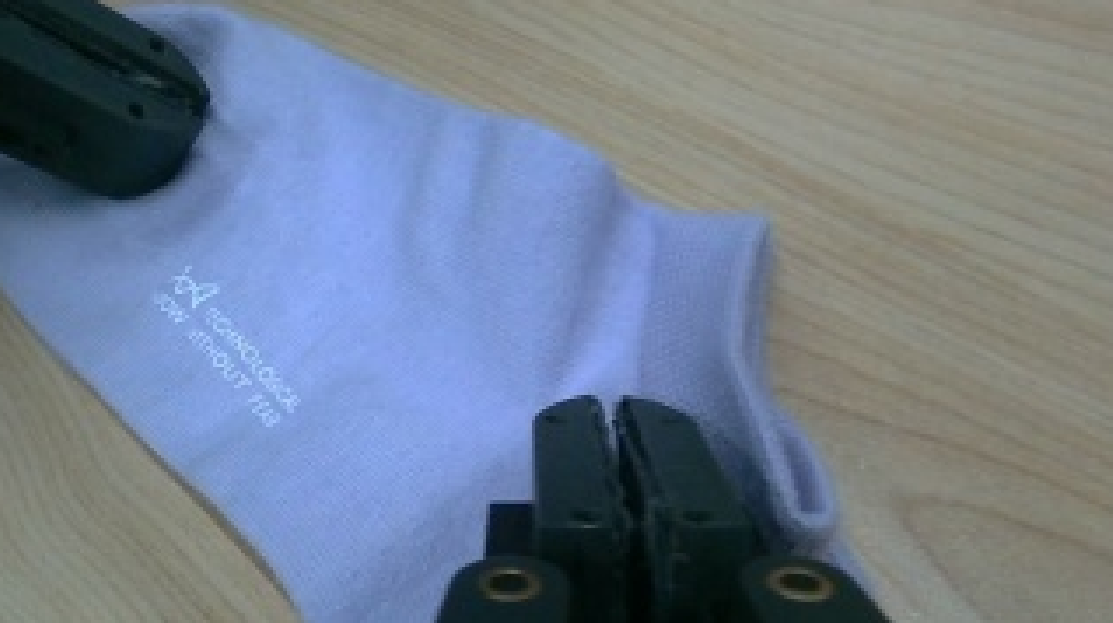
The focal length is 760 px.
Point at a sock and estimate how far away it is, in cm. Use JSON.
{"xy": [397, 274], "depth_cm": 12.5}
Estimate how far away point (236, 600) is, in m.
0.118
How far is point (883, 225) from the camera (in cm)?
13.3
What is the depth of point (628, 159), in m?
0.148
